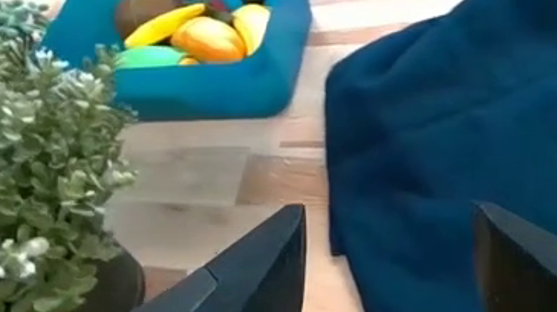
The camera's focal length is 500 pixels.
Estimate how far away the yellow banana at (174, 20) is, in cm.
37.6
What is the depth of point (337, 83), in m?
0.326
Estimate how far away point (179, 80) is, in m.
0.322
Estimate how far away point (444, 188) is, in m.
0.281
